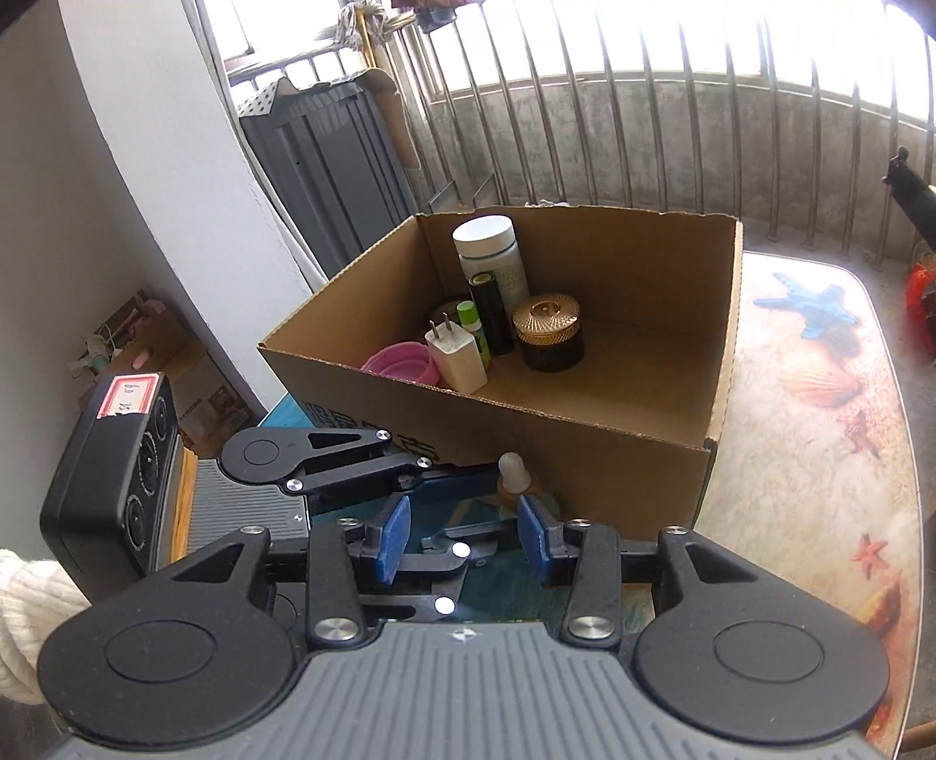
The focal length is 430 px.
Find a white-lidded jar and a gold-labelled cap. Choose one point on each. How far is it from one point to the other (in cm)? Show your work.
White-lidded jar: pixel (485, 241), depth: about 33.3 cm
Gold-labelled cap: pixel (544, 320), depth: about 33.9 cm
Difference in the image plane: about 8.0 cm
Depth difference = 33.9 - 33.3 = 0.6 cm
Total distance = sqrt(difference in the image plane^2 + depth difference^2) = sqrt(8.0^2 + 0.6^2) = 8.0 cm
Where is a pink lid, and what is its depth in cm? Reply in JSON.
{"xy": [408, 360], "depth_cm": 39.5}
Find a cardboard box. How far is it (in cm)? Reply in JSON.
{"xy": [619, 434], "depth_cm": 16.2}
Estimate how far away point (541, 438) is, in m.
0.192
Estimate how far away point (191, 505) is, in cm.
15.9
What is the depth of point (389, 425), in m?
0.271
